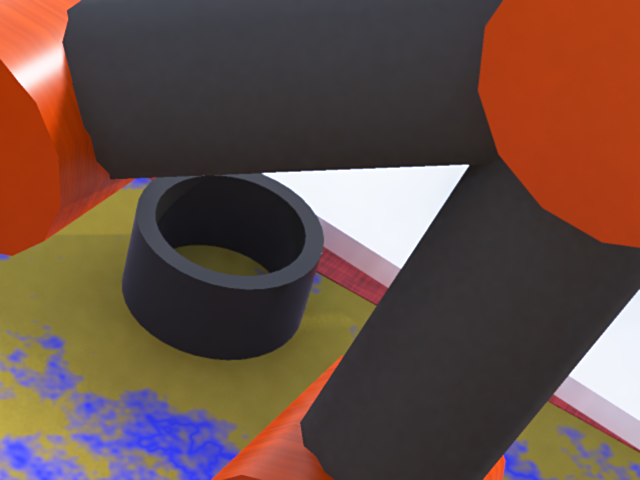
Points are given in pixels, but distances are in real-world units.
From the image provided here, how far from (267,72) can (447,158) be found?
0.060 metres

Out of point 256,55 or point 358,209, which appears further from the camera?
point 358,209

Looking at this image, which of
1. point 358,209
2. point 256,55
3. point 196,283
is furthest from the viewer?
point 358,209

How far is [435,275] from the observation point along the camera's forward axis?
0.501m

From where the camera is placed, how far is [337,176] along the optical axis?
0.912 m

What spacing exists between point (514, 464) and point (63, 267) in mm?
247

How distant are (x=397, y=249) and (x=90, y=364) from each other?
0.185 m

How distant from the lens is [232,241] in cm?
86.6

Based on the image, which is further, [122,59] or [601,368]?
[601,368]

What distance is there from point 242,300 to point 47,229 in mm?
247

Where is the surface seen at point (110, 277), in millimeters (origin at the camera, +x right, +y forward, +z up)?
(-107, 832, -19)

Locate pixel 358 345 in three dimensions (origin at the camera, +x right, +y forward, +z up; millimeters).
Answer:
(13, 547, -35)

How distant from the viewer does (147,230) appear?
792 mm

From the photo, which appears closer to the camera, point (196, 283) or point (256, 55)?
point (256, 55)

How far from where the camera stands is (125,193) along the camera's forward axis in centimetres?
88.6

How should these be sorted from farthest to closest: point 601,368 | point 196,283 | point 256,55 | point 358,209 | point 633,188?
point 358,209, point 601,368, point 196,283, point 256,55, point 633,188

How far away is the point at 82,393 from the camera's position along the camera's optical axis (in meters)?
0.767

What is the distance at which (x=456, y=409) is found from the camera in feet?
1.695

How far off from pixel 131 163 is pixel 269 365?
290 millimetres

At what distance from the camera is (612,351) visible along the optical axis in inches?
33.52

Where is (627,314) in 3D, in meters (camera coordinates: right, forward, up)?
(0.165, 0.878, -0.040)

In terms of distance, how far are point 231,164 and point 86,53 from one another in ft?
0.198

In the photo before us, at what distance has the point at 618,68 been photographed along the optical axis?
16.20 inches
